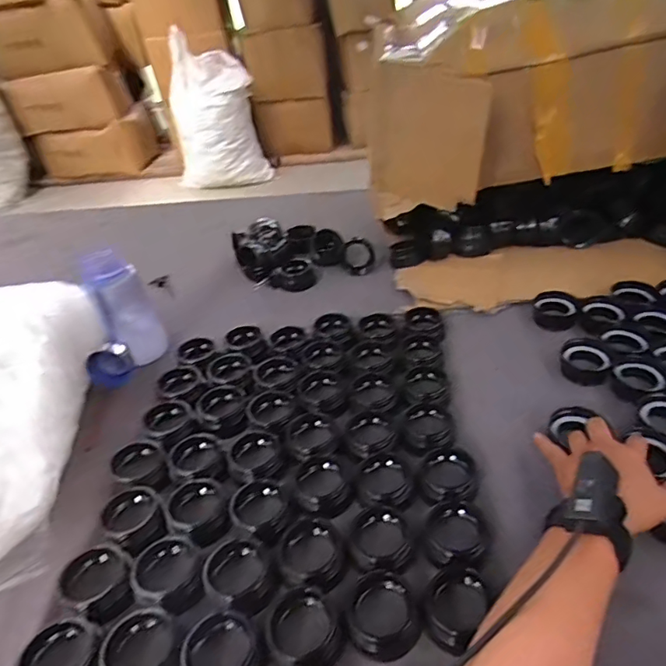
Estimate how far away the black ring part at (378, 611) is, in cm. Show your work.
Edge pixels: (383, 571), (383, 663)
Physical span ≈ 8.1 cm
Apparent span = 663 − 571 = 92 px
Focal length ≈ 500 px
Distance from the camera = focal length × physical span ÷ apparent span = 500 × 8.1 ÷ 92 = 44.0 cm
